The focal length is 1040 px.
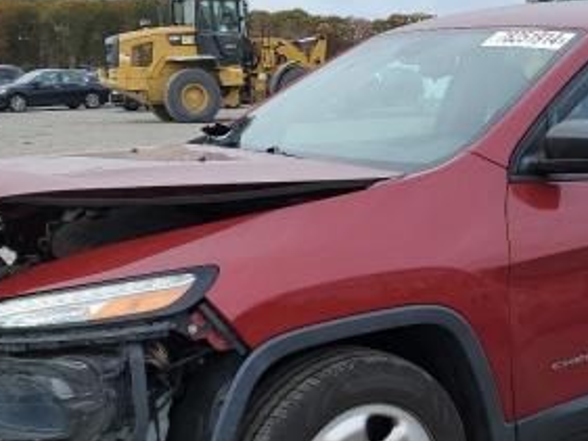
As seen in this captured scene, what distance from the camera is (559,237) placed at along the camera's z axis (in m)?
3.09

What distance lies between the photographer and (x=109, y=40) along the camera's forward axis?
1165 inches

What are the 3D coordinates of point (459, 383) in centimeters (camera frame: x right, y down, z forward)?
(49, 49, 306)

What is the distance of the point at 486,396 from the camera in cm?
302

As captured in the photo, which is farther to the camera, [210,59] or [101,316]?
[210,59]

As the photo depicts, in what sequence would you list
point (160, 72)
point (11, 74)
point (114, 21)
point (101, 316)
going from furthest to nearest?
point (114, 21) > point (11, 74) > point (160, 72) > point (101, 316)

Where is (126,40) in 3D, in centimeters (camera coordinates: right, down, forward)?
(-398, -431, 2661)

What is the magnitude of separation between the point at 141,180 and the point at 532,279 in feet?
3.78

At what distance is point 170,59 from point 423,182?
2260cm

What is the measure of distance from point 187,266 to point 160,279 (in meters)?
0.08

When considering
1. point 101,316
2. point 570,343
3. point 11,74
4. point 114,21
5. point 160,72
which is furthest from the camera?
point 114,21

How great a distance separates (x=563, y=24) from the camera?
3556 millimetres

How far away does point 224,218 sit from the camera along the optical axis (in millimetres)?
2947

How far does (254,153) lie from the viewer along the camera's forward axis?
3753 millimetres

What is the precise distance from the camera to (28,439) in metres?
2.60

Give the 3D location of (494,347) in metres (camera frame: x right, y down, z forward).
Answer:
(0.59, 0.37, 3.01)

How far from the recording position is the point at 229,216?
117 inches

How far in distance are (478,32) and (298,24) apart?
2092 inches

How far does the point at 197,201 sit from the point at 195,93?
72.9 ft

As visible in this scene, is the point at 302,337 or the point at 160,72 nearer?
the point at 302,337

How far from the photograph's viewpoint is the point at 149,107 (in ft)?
85.7

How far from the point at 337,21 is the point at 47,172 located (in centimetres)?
5381

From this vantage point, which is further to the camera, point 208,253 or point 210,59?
point 210,59
